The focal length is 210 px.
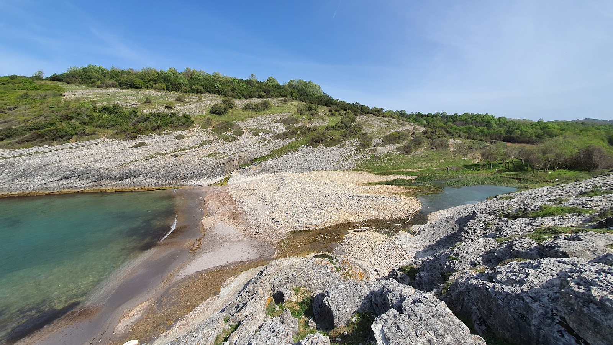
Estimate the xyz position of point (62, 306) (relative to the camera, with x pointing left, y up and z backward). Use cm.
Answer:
(1420, -778, -1223)

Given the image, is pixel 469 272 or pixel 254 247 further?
pixel 254 247

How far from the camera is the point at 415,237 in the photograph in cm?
1855

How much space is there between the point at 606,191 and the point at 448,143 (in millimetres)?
50854

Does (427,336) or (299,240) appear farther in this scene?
(299,240)

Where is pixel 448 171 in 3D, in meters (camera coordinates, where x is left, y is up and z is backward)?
(-31.01, 0.21, -45.75)

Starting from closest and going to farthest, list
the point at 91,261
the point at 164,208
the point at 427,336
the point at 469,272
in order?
the point at 427,336 < the point at 469,272 < the point at 91,261 < the point at 164,208

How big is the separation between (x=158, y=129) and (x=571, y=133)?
103 m

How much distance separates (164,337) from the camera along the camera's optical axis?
9.91 m

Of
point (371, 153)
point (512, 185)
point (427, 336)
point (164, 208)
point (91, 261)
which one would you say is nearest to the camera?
point (427, 336)

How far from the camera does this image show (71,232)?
20188 mm

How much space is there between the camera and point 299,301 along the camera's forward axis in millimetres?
10055

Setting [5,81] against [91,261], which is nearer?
[91,261]

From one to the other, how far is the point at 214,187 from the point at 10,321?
84.8ft

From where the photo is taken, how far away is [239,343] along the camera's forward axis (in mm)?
7332

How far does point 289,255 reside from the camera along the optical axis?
16531mm

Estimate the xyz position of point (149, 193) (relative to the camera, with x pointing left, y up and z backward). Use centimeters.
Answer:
(2506, -327, -3353)

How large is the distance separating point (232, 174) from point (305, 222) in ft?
84.5

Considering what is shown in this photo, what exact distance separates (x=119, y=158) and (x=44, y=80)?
61.8 meters

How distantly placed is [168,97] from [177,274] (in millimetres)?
67750

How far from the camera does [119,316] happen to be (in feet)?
38.2

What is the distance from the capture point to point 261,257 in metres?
16.5

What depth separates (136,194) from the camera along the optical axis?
32.4 meters
